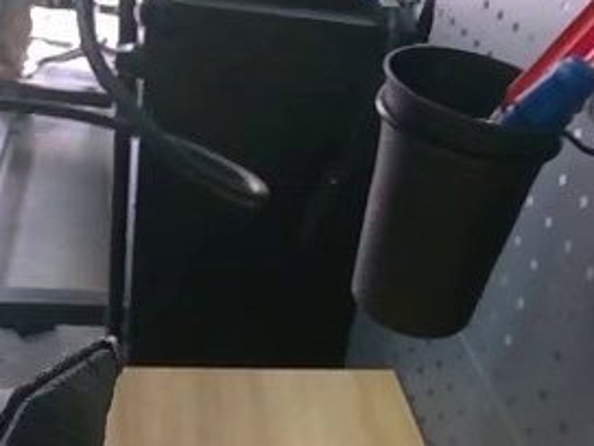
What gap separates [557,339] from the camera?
0.404 meters

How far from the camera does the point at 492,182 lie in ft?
1.158

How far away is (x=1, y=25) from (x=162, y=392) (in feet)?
1.176

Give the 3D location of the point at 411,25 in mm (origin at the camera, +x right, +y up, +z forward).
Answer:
(101, 172, 764)

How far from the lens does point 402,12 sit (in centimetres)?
77.6

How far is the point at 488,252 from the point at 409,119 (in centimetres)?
7.4

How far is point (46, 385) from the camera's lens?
0.085 metres

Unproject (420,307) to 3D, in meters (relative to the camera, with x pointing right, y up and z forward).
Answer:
(0.057, -0.039, 0.393)

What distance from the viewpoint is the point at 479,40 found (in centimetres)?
53.7

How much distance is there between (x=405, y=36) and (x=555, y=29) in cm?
33.9

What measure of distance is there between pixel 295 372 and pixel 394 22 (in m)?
0.331

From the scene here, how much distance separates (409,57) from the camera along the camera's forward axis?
0.389m

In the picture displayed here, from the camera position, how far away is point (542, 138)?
34.1 cm

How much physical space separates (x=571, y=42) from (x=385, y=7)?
0.459 m

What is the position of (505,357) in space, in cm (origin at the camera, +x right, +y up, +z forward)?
(11.4, -7.4, 46.2)

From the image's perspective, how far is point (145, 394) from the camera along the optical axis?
588 mm

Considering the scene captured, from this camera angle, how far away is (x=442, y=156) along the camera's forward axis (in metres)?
0.349
